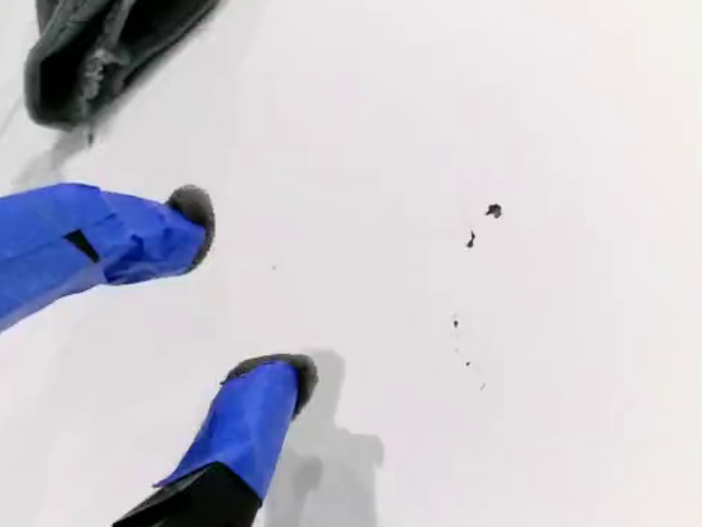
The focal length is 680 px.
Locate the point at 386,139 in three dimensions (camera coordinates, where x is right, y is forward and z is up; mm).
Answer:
(10, 196, 35)

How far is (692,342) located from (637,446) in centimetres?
2.3

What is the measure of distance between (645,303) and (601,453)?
0.03 m

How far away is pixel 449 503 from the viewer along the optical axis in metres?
0.15

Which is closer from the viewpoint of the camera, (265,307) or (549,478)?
(549,478)

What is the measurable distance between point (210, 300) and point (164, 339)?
0.02 m

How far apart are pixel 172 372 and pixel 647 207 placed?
0.470 ft

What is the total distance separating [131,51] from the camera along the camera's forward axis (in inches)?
10.96

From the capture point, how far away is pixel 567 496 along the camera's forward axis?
136 mm

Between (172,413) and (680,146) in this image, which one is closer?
(680,146)

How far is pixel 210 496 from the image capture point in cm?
9.6

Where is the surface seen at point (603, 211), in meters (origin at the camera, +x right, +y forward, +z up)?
(0.057, 0.155, 0.012)

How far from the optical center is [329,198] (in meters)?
0.20

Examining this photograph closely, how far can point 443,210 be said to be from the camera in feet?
0.58

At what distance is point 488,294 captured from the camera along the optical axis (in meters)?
0.16

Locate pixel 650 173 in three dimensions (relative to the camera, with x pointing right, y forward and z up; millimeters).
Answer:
(66, 152, 20)

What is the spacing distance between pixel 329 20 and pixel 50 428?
0.17m

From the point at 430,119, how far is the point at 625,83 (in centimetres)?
5.0

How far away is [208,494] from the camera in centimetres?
9.6

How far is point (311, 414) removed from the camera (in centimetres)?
17.7
